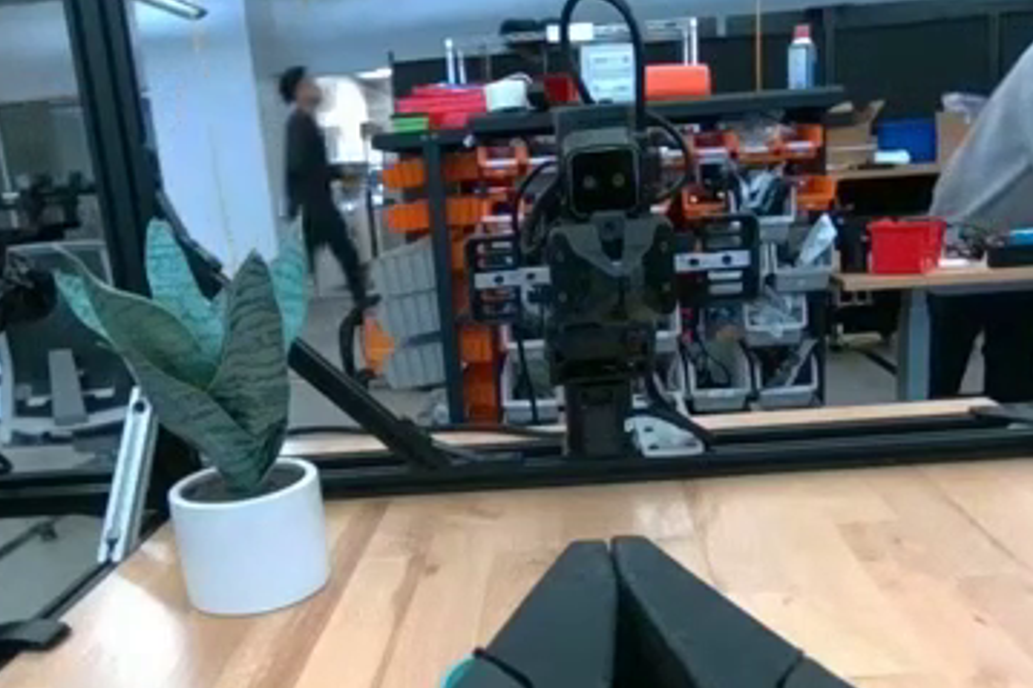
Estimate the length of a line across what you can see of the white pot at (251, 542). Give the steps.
Physical size ≈ 8.9 cm
Opposite edges: (179, 550), (324, 527)
Size in the image = √((324 − 179)² + (550 − 527)²) = 147 px
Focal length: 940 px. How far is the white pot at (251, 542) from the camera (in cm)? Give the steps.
Distance = focal length × physical size ÷ size in the image = 940 × 8.9 ÷ 147 = 56.9 cm
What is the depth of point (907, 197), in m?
3.71
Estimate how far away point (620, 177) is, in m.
0.58
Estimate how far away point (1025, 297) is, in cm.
261.4
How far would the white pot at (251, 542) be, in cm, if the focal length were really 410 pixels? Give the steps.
Distance = focal length × physical size ÷ size in the image = 410 × 8.9 ÷ 147 = 24.8 cm
